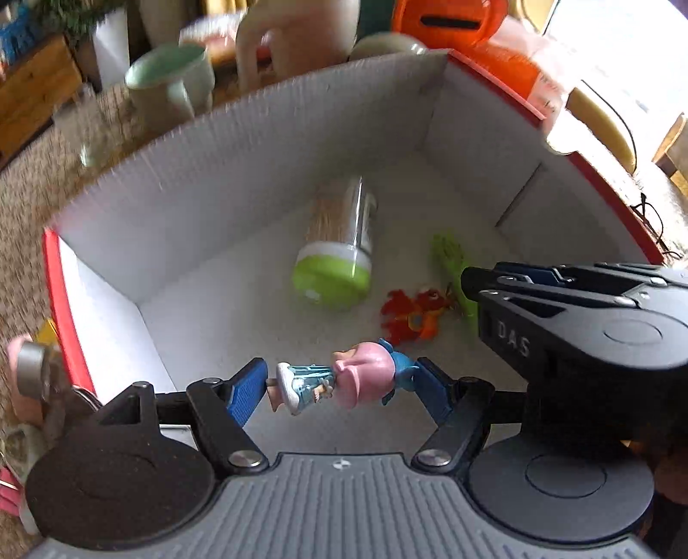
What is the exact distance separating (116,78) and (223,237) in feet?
5.196

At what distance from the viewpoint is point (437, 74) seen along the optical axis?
18.6 centimetres

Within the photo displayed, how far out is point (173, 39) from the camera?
3.396ft

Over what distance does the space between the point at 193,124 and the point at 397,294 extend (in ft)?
0.497

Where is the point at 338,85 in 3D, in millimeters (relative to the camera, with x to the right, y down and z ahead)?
(-1, -114, 158)

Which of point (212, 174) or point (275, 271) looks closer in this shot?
point (212, 174)

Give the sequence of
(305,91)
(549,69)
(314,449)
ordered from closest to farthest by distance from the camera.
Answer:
1. (305,91)
2. (314,449)
3. (549,69)

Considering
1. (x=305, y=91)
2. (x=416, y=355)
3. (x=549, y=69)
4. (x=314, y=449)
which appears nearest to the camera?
(x=305, y=91)

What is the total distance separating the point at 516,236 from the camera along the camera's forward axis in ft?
0.725

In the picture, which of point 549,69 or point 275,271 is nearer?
point 275,271

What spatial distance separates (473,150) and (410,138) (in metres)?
0.053

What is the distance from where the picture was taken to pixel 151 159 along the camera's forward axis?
124 millimetres

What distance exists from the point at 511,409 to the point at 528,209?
16.6 cm

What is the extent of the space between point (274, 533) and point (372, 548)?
0.58 inches

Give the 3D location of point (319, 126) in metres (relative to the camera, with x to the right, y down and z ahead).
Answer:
(-0.013, -0.095, 0.176)

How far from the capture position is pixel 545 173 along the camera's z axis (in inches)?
6.60

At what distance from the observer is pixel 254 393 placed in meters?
0.121

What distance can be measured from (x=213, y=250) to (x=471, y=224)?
19.3cm

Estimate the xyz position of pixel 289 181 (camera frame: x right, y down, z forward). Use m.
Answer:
(-0.033, -0.067, 0.200)

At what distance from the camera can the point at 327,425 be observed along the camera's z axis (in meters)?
0.176

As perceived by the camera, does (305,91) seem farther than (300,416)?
No

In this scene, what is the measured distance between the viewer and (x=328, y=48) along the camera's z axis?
24.4 centimetres

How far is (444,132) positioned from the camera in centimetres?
22.4
